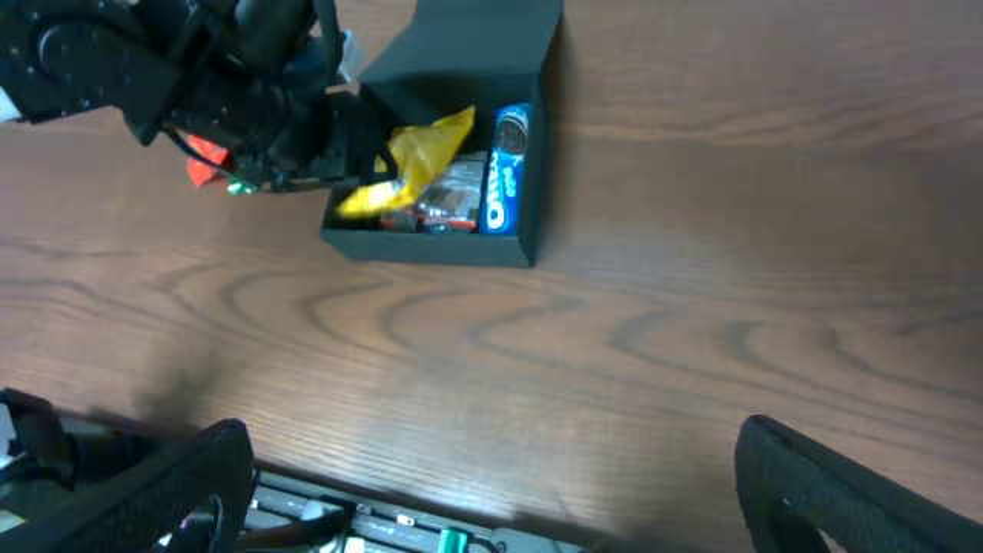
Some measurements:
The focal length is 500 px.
How far must the jaws travel forward to reach the level of the blue packet located at (507, 163) in centimetres? Digits only. Answer: 42.5
In which direction and by how much should the end effector translate sideways to align with the blue packet located at (507, 163) in centimetres? Answer: right: 1.8
